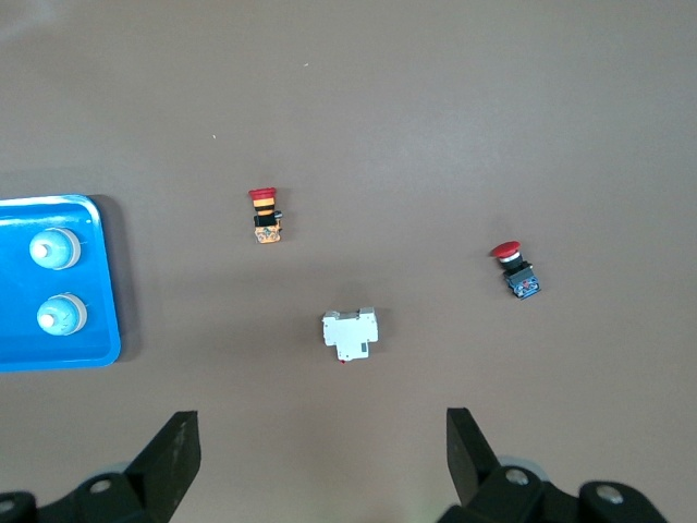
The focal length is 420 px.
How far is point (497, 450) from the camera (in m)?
0.663
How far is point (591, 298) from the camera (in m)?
0.616
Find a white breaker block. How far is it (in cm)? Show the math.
Pixel: (351, 331)
Endpoints: (324, 337), (378, 332)
Size in pixels = sqrt((378 - 324)**2 + (337 - 332)**2) = 54 px
Actual size ~ 7.9 cm
Distance = focal length * actual size / size in pixels = 420 * 7.9 / 54 = 61.4 cm
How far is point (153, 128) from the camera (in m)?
0.613
